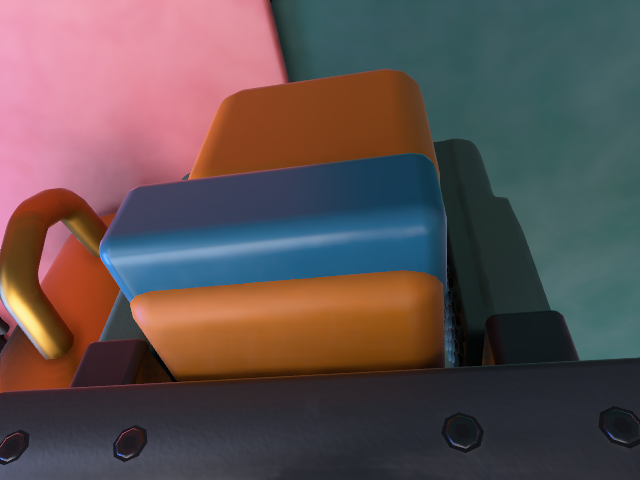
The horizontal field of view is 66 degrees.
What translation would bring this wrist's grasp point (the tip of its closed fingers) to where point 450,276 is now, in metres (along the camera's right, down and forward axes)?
(0.020, 0.014, -0.040)

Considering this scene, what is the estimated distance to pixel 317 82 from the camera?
11.1 cm

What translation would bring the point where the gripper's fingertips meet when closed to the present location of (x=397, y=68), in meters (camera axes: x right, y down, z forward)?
(0.030, -0.066, 0.081)

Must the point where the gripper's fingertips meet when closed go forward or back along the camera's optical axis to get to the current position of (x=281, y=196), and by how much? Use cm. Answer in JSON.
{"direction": "back", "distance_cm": 7.0}

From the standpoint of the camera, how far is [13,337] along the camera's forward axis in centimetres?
22.7

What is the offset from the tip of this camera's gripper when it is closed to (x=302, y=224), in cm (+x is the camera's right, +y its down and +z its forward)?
(-0.6, 0.5, -7.4)

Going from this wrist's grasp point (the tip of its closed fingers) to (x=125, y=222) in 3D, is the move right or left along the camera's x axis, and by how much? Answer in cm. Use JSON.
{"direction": "left", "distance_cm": 2.9}

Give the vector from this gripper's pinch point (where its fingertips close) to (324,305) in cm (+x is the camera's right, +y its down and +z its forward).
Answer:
(-0.3, 1.5, -7.0)

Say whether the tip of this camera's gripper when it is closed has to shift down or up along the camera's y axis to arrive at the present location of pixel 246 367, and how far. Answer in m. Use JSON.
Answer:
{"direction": "down", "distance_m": 0.026}

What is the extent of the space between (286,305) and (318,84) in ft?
0.213

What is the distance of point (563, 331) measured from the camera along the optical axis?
7.2cm

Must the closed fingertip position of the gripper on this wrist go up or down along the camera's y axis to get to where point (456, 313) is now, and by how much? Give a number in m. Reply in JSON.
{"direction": "down", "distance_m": 0.020}

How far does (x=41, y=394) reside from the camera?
0.074 m

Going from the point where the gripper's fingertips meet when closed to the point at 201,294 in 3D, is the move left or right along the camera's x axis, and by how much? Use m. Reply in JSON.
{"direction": "left", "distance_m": 0.019}

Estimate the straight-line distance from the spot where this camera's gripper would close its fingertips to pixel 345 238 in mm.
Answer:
74

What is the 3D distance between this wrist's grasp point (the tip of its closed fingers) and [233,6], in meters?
0.108

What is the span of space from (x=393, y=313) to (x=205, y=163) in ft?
0.170

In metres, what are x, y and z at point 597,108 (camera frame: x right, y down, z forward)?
(0.124, -0.059, 0.221)

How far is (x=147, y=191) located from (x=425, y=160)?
0.038 meters

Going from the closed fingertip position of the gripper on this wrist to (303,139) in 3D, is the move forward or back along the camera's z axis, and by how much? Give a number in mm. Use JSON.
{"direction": "back", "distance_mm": 37}
